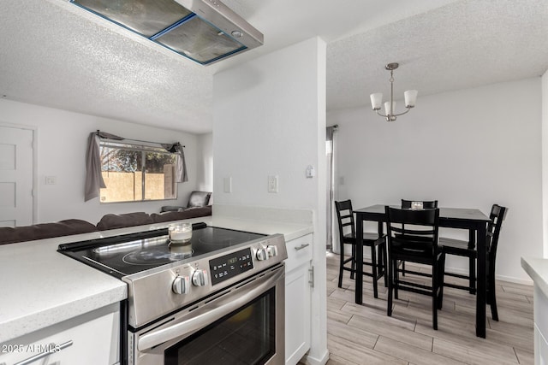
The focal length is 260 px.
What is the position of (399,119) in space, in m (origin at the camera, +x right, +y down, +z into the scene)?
(1.73, -0.88, 3.64)

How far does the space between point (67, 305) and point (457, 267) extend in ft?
12.9

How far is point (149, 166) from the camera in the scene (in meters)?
5.56

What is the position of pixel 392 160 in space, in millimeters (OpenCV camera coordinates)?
(1674, -314, 3723)

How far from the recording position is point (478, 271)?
201 cm

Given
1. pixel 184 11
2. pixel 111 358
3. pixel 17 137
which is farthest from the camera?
pixel 17 137

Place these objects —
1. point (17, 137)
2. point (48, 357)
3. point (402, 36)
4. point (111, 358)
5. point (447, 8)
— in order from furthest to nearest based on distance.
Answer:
point (17, 137) > point (402, 36) > point (447, 8) > point (111, 358) > point (48, 357)

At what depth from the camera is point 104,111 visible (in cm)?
430

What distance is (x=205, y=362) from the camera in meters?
0.97

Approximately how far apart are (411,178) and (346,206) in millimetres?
1181

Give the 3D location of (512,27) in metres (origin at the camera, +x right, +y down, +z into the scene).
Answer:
(1.72, -1.12, 1.91)

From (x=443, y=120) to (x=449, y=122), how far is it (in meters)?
0.07

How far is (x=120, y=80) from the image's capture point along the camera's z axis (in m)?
2.88

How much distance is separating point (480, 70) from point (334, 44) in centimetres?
167

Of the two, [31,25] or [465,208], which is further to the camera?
[465,208]

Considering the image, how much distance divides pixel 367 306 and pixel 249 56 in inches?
94.3

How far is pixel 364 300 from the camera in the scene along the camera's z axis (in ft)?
8.43

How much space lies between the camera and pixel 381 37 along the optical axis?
2.04 metres

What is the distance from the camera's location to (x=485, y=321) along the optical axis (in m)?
2.10

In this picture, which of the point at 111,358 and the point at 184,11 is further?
the point at 184,11

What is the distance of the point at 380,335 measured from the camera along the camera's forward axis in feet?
6.55

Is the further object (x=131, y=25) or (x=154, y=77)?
(x=154, y=77)

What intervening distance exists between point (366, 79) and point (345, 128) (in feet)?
4.18
